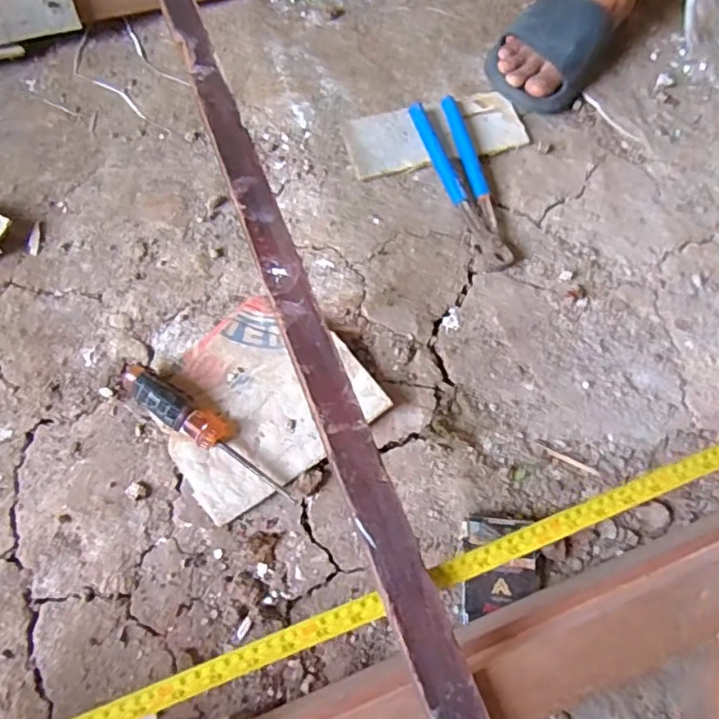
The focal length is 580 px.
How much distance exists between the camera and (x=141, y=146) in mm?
668

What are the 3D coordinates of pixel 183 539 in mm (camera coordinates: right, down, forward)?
(-160, 161, 513)

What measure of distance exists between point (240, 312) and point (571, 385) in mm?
355

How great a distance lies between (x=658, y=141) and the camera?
0.765 meters

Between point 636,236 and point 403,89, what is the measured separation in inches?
13.36

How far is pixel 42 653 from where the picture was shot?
0.465 meters

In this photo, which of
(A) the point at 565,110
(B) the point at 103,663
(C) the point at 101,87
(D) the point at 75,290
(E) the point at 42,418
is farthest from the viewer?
(A) the point at 565,110

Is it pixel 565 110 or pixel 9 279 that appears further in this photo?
pixel 565 110

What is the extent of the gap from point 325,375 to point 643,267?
1.464 ft

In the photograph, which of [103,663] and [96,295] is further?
[96,295]

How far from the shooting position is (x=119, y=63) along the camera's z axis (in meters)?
0.701

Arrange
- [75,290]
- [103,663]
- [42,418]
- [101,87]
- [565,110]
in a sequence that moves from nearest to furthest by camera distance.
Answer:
1. [103,663]
2. [42,418]
3. [75,290]
4. [101,87]
5. [565,110]

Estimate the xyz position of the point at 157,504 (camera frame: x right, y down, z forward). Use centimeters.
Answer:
(-18.7, 13.2, 51.9)

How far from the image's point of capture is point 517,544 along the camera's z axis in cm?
44.9

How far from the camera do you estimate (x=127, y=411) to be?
1.785 feet

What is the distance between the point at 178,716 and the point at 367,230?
0.502m

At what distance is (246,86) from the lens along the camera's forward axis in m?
0.705

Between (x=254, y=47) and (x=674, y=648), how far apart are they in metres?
0.764

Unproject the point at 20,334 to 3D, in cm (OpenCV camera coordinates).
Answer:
(-34.5, -2.6, 55.6)

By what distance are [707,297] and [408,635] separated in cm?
53.1

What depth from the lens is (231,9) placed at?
748 mm

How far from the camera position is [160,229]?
0.626m

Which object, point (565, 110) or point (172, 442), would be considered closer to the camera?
point (172, 442)
